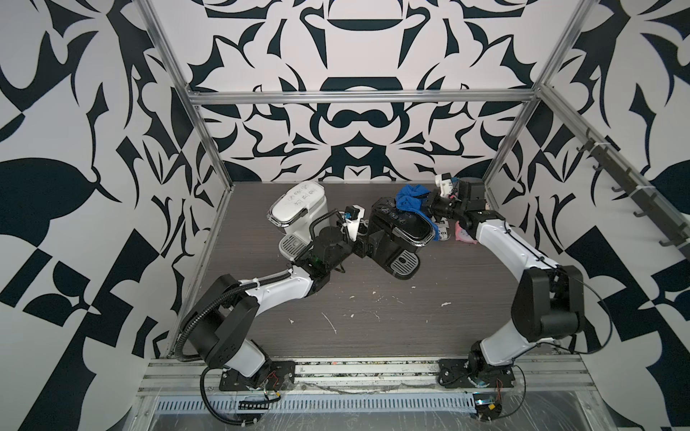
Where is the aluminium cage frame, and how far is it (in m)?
(535, 95), 0.920 m
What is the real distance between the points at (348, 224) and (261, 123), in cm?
58.6
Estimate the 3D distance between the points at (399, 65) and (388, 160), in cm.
39.4
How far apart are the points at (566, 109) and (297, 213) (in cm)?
85.5
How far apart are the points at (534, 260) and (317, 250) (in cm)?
43.6
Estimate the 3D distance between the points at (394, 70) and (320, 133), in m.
0.354
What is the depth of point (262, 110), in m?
0.998
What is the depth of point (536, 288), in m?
0.458
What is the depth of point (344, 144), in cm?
111.2
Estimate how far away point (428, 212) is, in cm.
79.5
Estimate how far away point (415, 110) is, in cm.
100.3
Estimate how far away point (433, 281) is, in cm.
93.8
